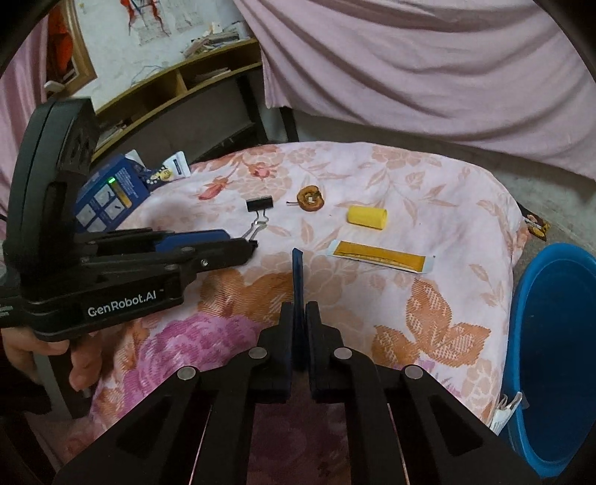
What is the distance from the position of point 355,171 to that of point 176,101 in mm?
857

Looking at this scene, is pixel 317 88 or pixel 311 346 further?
pixel 317 88

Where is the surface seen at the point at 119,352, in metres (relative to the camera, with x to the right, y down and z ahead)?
(-0.131, 0.077, 0.120)

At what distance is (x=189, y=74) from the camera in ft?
2.280

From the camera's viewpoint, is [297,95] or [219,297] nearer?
[219,297]

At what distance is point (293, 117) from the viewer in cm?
117.8

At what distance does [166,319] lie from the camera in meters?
0.135

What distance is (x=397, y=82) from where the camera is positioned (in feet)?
2.076

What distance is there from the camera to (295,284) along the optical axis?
0.453 feet

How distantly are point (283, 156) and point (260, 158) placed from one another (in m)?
0.031

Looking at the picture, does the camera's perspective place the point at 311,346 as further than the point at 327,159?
No

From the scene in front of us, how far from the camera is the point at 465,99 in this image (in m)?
0.512

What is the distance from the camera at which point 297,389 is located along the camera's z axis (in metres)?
0.093

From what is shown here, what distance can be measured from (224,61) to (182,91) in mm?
334

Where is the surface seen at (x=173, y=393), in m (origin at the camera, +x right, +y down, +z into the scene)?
(-0.038, 0.045, 0.053)

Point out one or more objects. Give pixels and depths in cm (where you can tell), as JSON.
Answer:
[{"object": "dark blue strip", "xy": [297, 276], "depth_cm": 14.1}, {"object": "blue basin", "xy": [555, 335]}, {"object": "blue box", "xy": [108, 197], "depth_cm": 22.9}]

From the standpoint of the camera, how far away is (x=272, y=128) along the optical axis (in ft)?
4.426
